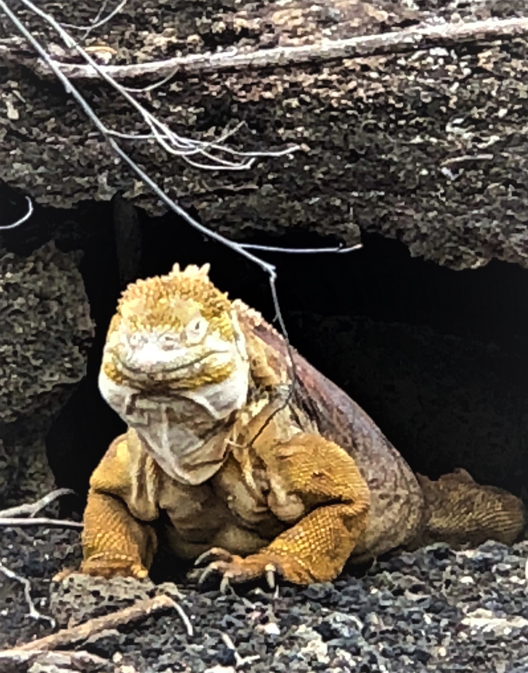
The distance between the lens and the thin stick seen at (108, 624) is 37.7 inches.
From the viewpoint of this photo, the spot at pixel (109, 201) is 41.7 inches away.
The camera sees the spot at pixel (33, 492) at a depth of 42.6 inches.
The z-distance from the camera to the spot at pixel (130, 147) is 41.1 inches.
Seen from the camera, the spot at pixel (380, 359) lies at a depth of 43.4 inches.
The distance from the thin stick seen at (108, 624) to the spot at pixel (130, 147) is 12.5 inches.
